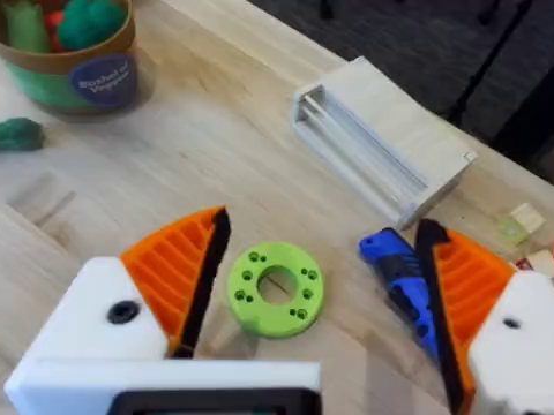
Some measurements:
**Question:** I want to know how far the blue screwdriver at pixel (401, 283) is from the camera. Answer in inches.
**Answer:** 15.0 inches

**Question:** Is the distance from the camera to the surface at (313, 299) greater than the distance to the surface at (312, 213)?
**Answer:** No

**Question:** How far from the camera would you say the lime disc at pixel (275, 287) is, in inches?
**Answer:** 15.9 inches

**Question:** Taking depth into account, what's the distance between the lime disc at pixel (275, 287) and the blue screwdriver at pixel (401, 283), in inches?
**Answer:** 4.6 inches

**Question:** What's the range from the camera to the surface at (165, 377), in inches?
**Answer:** 4.3 inches

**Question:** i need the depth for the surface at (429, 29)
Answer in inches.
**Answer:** 80.3 inches

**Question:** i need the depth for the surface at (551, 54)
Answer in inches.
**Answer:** 81.7 inches

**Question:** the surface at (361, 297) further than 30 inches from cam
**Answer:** No

